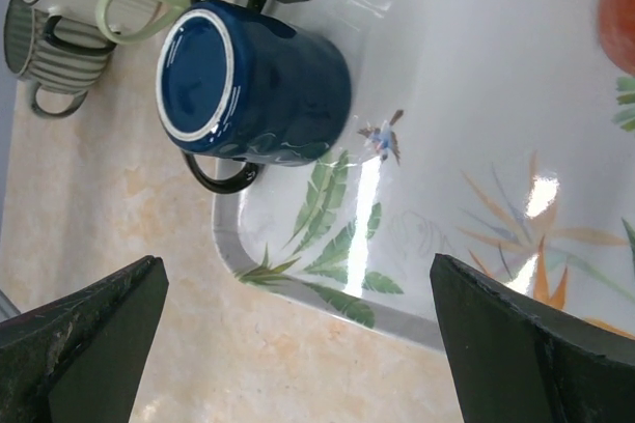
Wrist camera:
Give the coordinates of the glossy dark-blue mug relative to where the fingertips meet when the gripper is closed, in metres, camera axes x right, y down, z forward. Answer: (-0.024, -0.083, 0.072)
